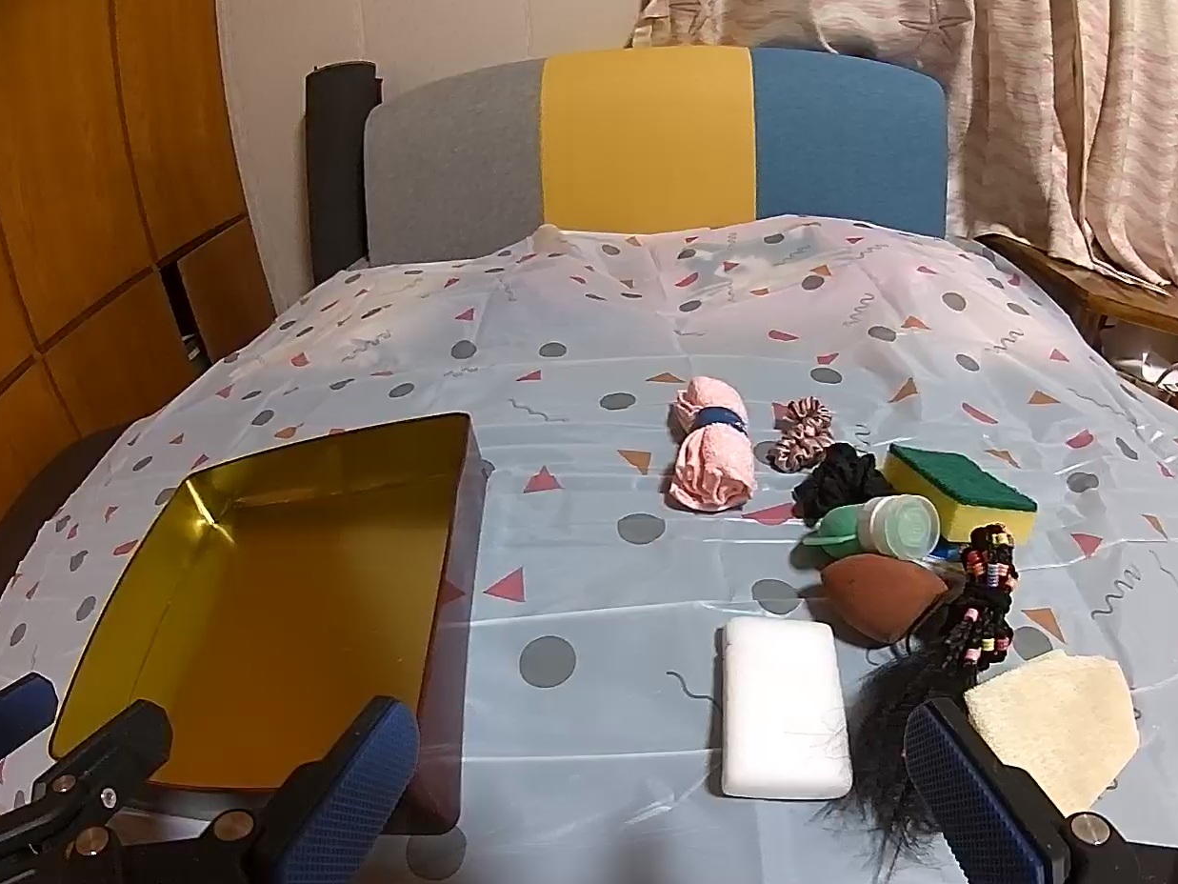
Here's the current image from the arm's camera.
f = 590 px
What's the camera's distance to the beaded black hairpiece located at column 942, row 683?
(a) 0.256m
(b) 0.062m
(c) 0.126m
a
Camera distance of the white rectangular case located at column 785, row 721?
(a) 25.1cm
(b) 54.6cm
a
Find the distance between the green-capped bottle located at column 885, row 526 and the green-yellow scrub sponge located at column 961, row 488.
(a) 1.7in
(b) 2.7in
b
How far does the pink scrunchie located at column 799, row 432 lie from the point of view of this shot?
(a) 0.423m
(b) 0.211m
a
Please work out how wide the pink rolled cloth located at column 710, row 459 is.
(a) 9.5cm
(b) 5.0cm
b
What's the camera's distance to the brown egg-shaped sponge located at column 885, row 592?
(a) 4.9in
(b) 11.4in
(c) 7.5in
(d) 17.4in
b
